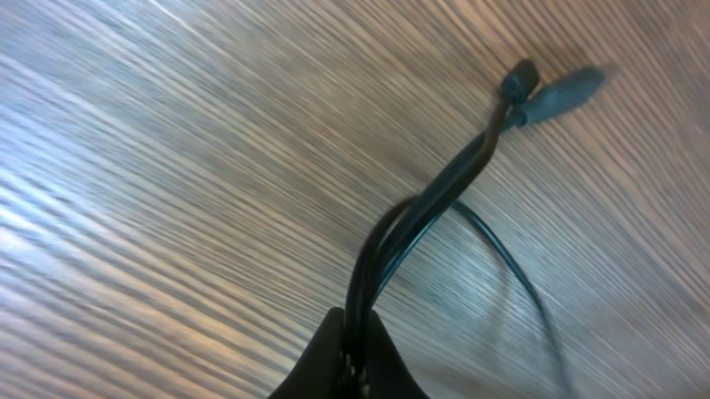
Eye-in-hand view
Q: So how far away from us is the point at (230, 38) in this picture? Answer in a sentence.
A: In camera coordinates, the point at (230, 38) has a depth of 108 mm.
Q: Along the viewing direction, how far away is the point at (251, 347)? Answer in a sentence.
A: The camera's distance to the point at (251, 347) comes out to 142 mm.
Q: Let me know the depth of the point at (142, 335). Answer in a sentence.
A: The distance from the camera to the point at (142, 335) is 131 mm.
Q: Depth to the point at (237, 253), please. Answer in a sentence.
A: The point at (237, 253) lies at roughly 129 mm from the camera.
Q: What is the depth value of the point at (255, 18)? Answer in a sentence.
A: As far as I can tell, the point at (255, 18) is 108 mm from the camera.
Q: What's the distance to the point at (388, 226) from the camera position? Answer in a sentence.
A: The z-distance from the camera to the point at (388, 226) is 138 mm.
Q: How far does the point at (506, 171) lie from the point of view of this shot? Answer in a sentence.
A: The camera sees the point at (506, 171) at a depth of 141 mm.
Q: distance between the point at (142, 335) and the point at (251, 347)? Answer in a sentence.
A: The estimated distance from the point at (251, 347) to the point at (142, 335) is 40 mm.
